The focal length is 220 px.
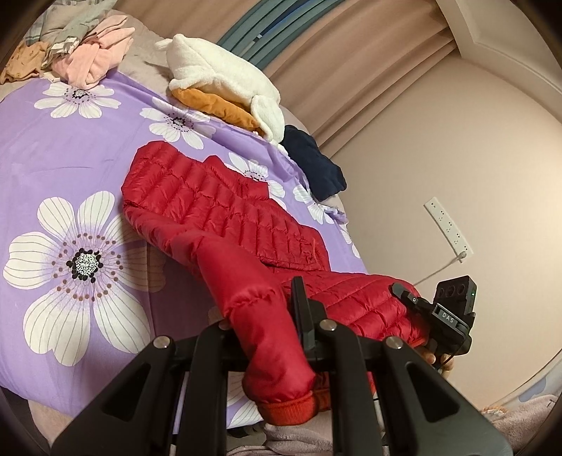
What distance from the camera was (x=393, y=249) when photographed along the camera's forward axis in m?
1.143

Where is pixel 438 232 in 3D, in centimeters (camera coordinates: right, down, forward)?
(86.4, 1.2, 96.3)

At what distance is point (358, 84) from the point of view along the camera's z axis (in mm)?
1268

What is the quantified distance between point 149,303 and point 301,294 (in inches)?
8.76

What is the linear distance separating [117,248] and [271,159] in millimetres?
588

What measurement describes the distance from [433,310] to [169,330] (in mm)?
333

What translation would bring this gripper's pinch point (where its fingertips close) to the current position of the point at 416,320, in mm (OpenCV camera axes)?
(180, 87, 98)

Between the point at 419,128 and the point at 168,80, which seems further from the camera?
the point at 419,128

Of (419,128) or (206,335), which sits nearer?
(206,335)

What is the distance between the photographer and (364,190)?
1.427 m

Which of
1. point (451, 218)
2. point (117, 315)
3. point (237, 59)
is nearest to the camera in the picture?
point (117, 315)

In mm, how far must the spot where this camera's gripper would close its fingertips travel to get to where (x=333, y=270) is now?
543

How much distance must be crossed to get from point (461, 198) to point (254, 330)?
1329 millimetres

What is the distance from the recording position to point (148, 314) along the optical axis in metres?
0.216

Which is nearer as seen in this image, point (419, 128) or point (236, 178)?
point (236, 178)

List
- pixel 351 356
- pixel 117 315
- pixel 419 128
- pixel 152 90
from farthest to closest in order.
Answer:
pixel 419 128 > pixel 152 90 > pixel 117 315 > pixel 351 356

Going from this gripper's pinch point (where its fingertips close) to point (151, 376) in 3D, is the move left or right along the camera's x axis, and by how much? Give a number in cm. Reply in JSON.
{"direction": "left", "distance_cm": 4.3}

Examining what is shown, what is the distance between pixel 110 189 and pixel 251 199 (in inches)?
12.86

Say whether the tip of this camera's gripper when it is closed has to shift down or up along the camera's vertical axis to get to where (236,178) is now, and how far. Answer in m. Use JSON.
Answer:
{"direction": "up", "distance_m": 0.164}

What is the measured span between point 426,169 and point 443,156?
16.3 centimetres

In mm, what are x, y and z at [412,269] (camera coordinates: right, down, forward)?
(716, 218, 1018)

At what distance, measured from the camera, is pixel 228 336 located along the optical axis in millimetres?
80

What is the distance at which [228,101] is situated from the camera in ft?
1.894

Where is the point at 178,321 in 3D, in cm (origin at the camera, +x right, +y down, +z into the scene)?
(-13.5, 12.0, 24.1)

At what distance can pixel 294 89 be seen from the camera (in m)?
1.250

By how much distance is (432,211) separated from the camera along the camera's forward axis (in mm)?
1019

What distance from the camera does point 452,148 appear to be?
985 mm
